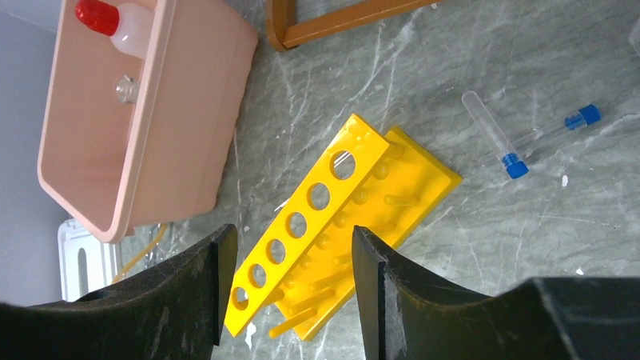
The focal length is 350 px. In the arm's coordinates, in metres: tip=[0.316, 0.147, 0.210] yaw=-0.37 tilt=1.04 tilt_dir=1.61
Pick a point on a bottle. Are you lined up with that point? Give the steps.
Bottle: pixel (123, 22)
Where the gripper would land if lowered straight down: (424, 219)
Offset right in the image ≈ -0.303 m
Offset up in the image ≈ 0.223 m
Image right, in the arm's axes = (cos(yaw), sin(yaw)) = (cos(-0.37), sin(-0.37)) = (0.932, -0.362)
Image up, in the arm's axes = (-sin(yaw), cos(yaw)) = (0.362, 0.932)
Move = offset right × image right + offset up × image up = -0.303 × (0.932, -0.362) + 0.223 × (0.362, 0.932) = (-0.202, 0.318) m
Goal = tip + move = (0.316, 0.147) + (-0.202, 0.318) = (0.114, 0.465) m
Distance to move = √((-0.202)² + 0.318²) = 0.377 m
Lined up (within 0.02 m)? 0.377 ≥ 0.02, so no
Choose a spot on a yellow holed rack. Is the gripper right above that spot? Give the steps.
Yellow holed rack: pixel (399, 183)
Where the gripper would land if lowered straight down: (424, 219)
Offset right in the image ≈ -0.020 m
Offset up in the image ≈ 0.032 m
Image right, in the arm's axes = (cos(yaw), sin(yaw)) = (cos(-0.37), sin(-0.37)) = (0.932, -0.362)
Image up, in the arm's axes = (-sin(yaw), cos(yaw)) = (0.362, 0.932)
Move = offset right × image right + offset up × image up = -0.020 × (0.932, -0.362) + 0.032 × (0.362, 0.932) = (-0.007, 0.037) m
Goal = tip + move = (0.316, 0.147) + (-0.007, 0.037) = (0.309, 0.184) m
Distance to move = √((-0.007)² + 0.037²) = 0.038 m
Lined up (within 0.02 m)? 0.038 ≥ 0.02, so no
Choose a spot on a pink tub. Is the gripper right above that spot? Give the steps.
Pink tub: pixel (133, 156)
Where the gripper would land if lowered straight down: (424, 219)
Offset right in the image ≈ -0.226 m
Offset up in the image ≈ 0.058 m
Image right, in the arm's axes = (cos(yaw), sin(yaw)) = (cos(-0.37), sin(-0.37)) = (0.932, -0.362)
Image up, in the arm's axes = (-sin(yaw), cos(yaw)) = (0.362, 0.932)
Move = offset right × image right + offset up × image up = -0.226 × (0.932, -0.362) + 0.058 × (0.362, 0.932) = (-0.190, 0.136) m
Goal = tip + move = (0.316, 0.147) + (-0.190, 0.136) = (0.126, 0.283) m
Distance to move = √((-0.190)² + 0.136²) = 0.234 m
Lined up (within 0.02 m)? 0.234 ≥ 0.02, so no
